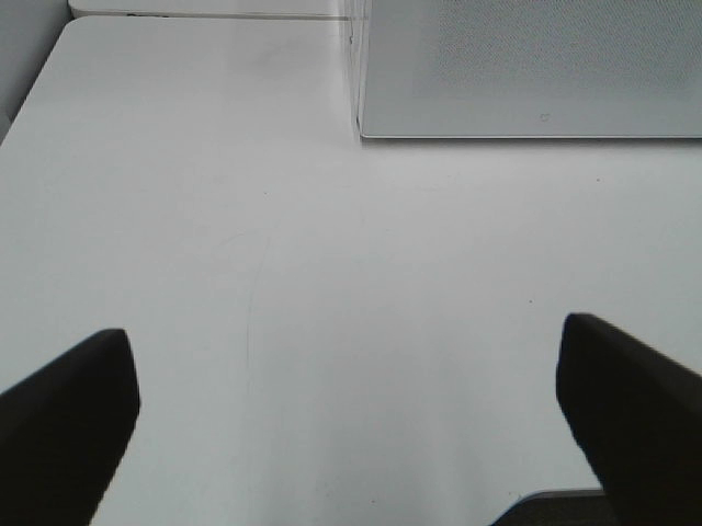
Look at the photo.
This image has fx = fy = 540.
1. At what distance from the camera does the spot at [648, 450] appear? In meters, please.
0.091m
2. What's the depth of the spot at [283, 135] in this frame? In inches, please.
21.8in
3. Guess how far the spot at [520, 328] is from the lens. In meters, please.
0.410m
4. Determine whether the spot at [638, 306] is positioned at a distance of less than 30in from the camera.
yes
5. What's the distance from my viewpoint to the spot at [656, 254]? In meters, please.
0.458m
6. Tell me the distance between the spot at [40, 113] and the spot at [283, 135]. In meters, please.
0.254m
